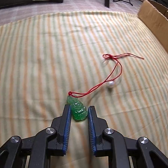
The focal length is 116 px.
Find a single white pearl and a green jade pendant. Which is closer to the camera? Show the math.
Single white pearl: at (110, 85), depth ≈ 14.3 cm
Green jade pendant: at (78, 111), depth ≈ 11.9 cm
Compare the depths: 11.9 < 14.3
Answer: green jade pendant
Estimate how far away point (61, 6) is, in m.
0.237
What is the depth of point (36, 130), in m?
0.105
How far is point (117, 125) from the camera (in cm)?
11.8
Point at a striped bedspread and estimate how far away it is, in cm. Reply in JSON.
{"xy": [3, 73], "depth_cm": 12.9}
